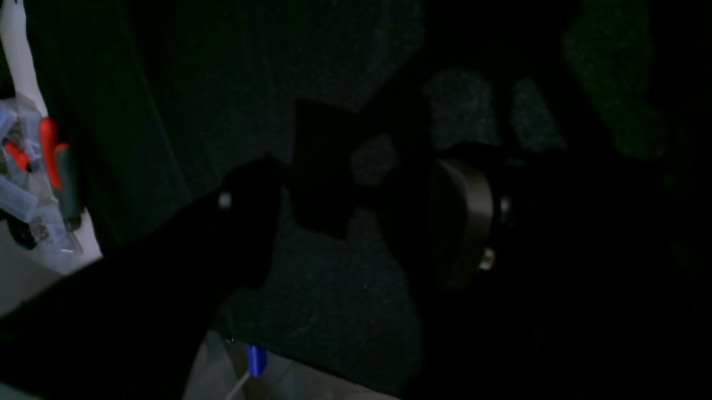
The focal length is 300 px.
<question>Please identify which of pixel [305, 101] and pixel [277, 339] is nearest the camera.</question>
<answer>pixel [305, 101]</answer>
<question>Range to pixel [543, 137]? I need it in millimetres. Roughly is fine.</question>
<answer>88</answer>
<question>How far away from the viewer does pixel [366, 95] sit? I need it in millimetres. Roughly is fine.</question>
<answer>112</answer>
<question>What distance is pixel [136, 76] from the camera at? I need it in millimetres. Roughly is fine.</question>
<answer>198</answer>
